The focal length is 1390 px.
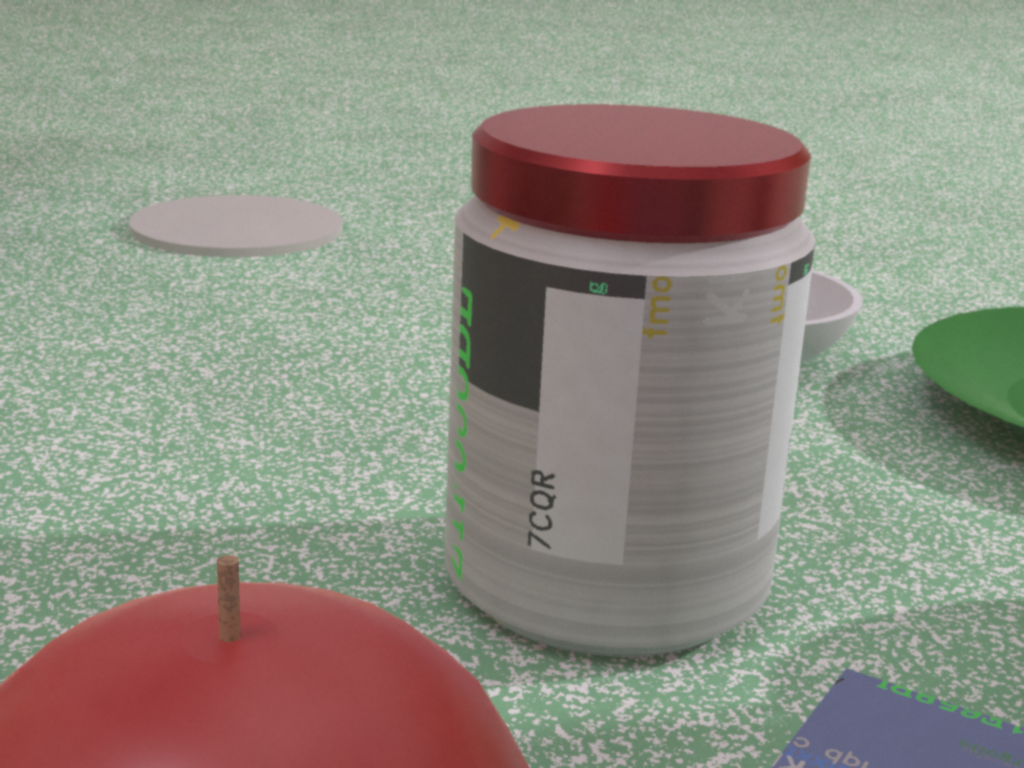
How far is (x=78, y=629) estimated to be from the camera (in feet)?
0.573

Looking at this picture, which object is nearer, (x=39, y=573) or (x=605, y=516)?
(x=605, y=516)

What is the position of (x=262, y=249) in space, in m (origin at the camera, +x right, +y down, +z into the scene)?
(-0.103, -0.056, 0.575)

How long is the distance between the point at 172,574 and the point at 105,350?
0.522ft

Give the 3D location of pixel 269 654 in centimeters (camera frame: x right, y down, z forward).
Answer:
(-2.8, 3.1, 16.1)

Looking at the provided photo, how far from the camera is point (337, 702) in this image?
0.157m

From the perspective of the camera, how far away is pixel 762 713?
0.930ft

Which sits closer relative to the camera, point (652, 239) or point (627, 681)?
point (652, 239)

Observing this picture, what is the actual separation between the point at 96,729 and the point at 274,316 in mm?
361

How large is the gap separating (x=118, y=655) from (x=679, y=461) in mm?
142

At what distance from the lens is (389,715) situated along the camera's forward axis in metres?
0.159

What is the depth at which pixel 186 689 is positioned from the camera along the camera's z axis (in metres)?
0.155

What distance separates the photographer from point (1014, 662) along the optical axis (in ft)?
1.005

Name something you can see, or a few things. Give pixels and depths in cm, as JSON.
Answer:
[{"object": "coaster", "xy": [235, 226], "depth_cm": 60.3}]

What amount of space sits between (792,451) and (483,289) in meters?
0.160

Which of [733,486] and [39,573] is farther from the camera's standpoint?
[39,573]

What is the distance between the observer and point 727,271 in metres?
0.268

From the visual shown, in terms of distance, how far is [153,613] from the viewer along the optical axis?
6.74 inches
